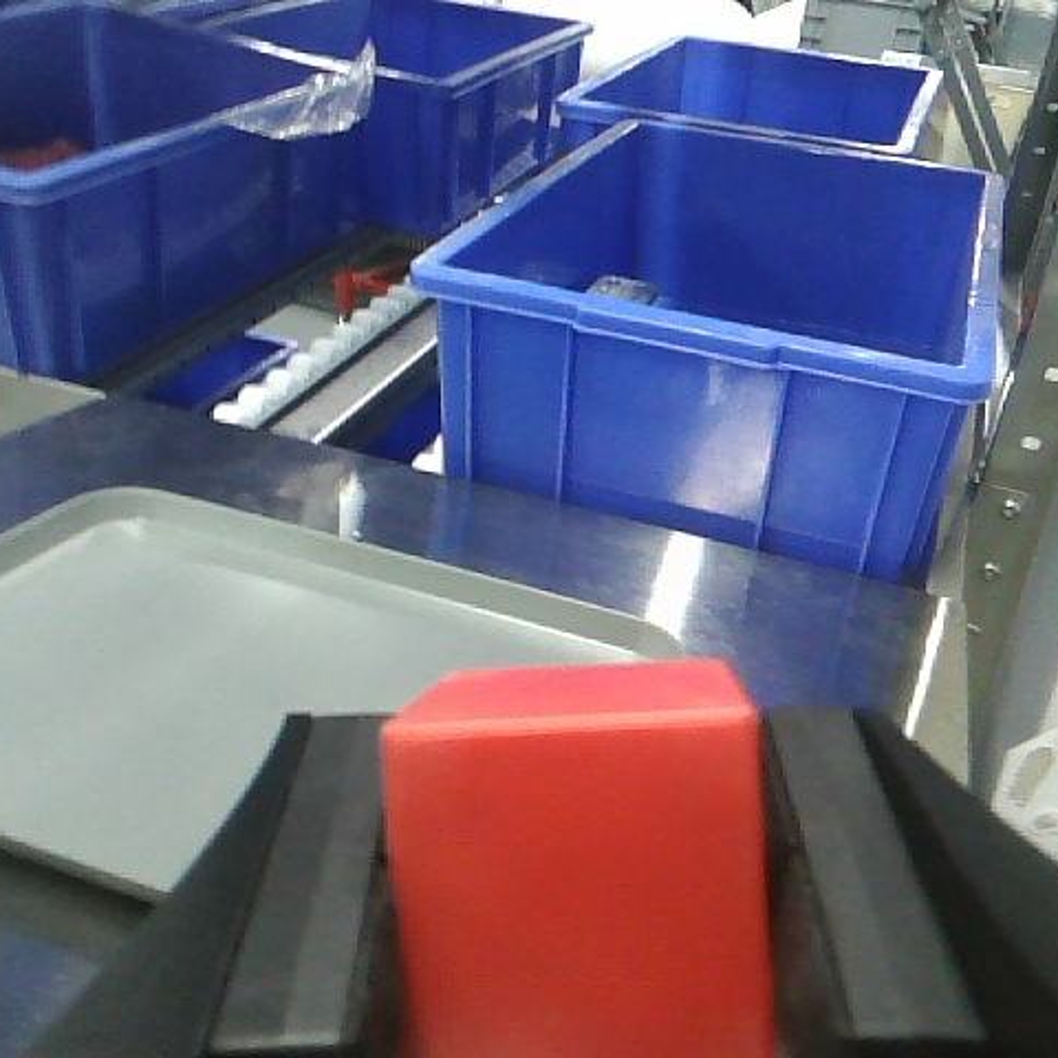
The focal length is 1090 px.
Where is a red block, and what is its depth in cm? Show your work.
Pixel: (580, 862)
Edges: (391, 874), (767, 856)
Size in pixels = sqrt((767 - 391)^2 + (874 - 856)^2) = 376 px
Actual size ≈ 3.3 cm
Depth = focal length * actual size / size in pixels = 1090 * 3.3 / 376 = 9.6 cm
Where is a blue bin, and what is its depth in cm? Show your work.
Pixel: (713, 331)
Edges: (423, 255), (989, 389)
Size in pixels = sqrt((989 - 423)^2 + (389 - 255)^2) = 582 px
Actual size ≈ 36.2 cm
Depth = focal length * actual size / size in pixels = 1090 * 36.2 / 582 = 67.8 cm
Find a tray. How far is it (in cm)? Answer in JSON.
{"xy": [164, 664], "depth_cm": 53.0}
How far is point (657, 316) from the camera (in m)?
0.67
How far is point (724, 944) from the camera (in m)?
0.10
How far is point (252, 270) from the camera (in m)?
1.06
